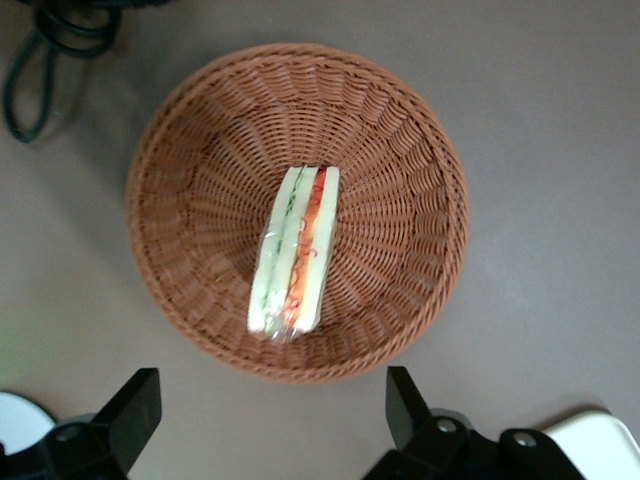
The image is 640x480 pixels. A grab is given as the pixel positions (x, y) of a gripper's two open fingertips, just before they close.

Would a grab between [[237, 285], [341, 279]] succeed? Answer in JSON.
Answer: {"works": true}

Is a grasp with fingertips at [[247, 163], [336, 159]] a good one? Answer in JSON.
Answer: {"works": false, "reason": "slips"}

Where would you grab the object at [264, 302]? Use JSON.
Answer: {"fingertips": [[244, 271], [339, 275]]}

